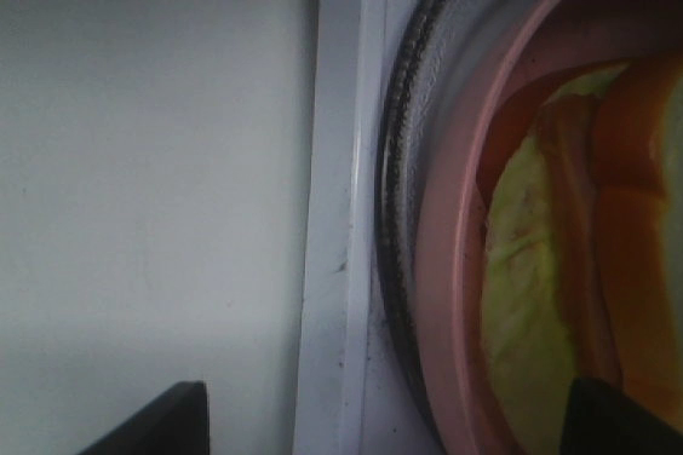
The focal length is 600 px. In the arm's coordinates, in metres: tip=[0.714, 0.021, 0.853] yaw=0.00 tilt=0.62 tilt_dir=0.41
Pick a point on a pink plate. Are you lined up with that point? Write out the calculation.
Pink plate: at (442, 304)
Going straight down, the gripper lands at: (214, 325)
Offset right in the picture ≈ 0.030 m
Offset up in the picture ≈ 0.018 m
Picture right, in the arm's axes = (cos(yaw), sin(yaw)) = (cos(0.00), sin(0.00)) = (1.000, 0.000)
Picture up, in the arm's axes = (-sin(yaw), cos(yaw)) = (0.000, 1.000)
Move = offset right × picture right + offset up × picture up = 0.030 × (1.000, 0.000) + 0.018 × (0.000, 1.000) = (0.030, 0.018) m
Target = tip + move = (0.714, 0.021) + (0.030, 0.018) = (0.744, 0.039) m
Length of the move = √(0.030² + 0.018²) = 0.035 m
Lined up (within 0.02 m)? 0.035 ≥ 0.02, so no
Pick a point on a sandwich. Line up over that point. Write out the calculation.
Sandwich: at (606, 278)
Going straight down, the gripper lands at: (214, 325)
Offset right in the picture ≈ 0.091 m
Offset up in the picture ≈ 0.020 m
Picture right, in the arm's axes = (cos(yaw), sin(yaw)) = (cos(0.00), sin(0.00)) = (1.000, 0.000)
Picture up, in the arm's axes = (-sin(yaw), cos(yaw)) = (0.000, 1.000)
Move = offset right × picture right + offset up × picture up = 0.091 × (1.000, 0.000) + 0.020 × (0.000, 1.000) = (0.091, 0.020) m
Target = tip + move = (0.714, 0.021) + (0.091, 0.020) = (0.805, 0.041) m
Length of the move = √(0.091² + 0.020²) = 0.093 m
Lined up before the move (within 0.02 m)? 0.093 ≥ 0.02, so no
